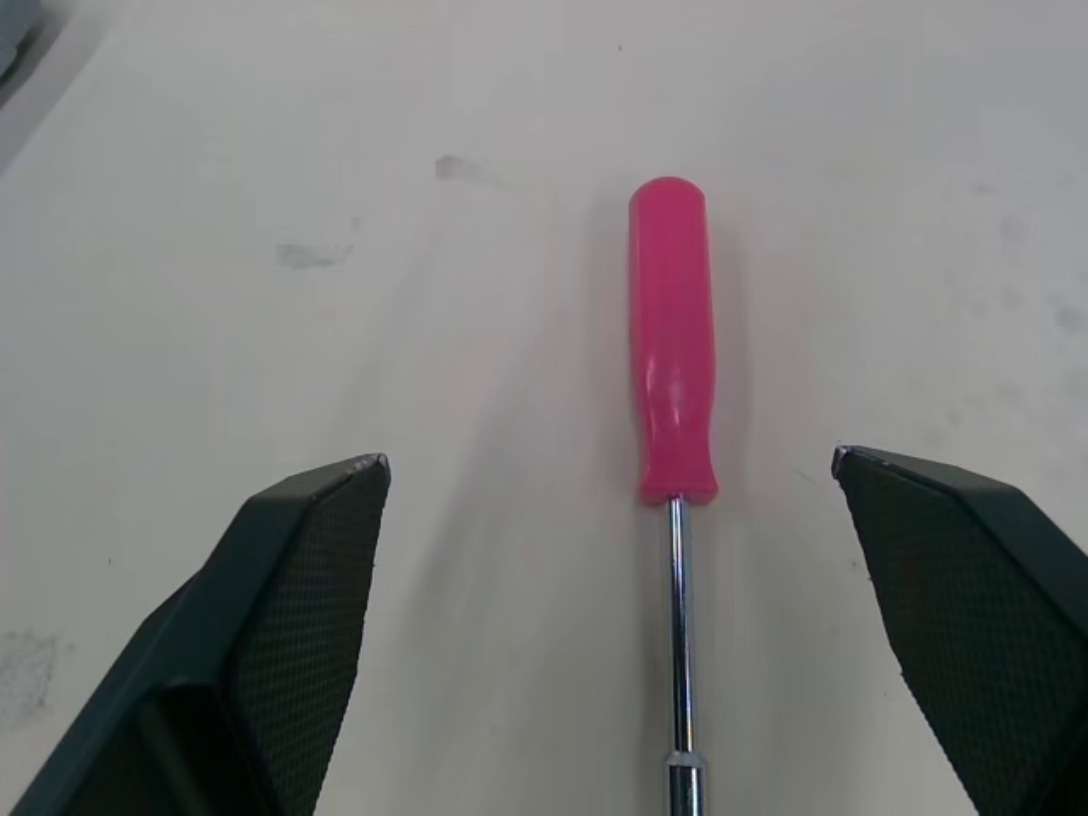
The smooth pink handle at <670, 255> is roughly 1.9 centimeters across.
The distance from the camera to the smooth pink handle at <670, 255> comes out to 16.1 centimeters.
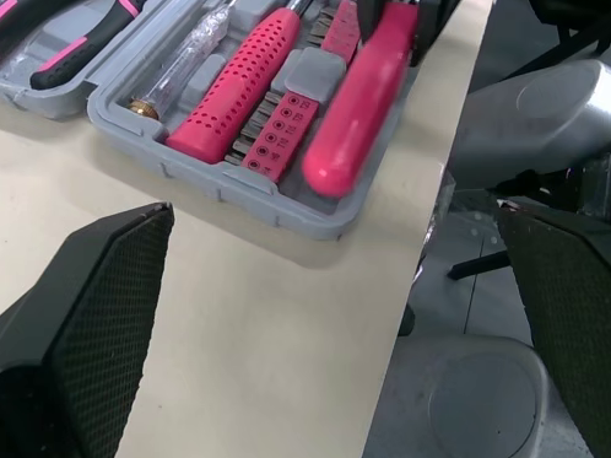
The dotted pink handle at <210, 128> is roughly 2.1 centimeters across.
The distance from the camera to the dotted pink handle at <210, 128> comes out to 19.8 centimeters.
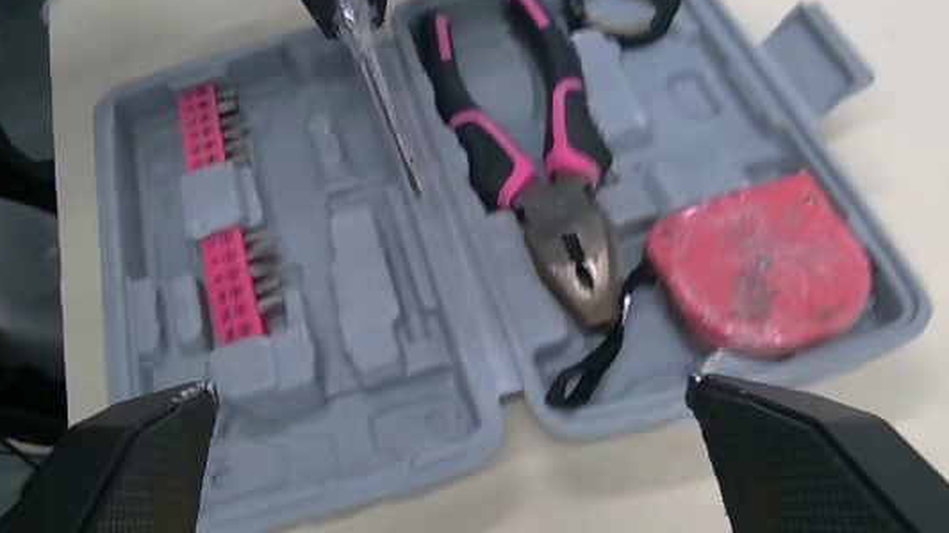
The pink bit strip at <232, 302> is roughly 1.7 centimeters across.
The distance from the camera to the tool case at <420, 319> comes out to 22.9 centimeters.
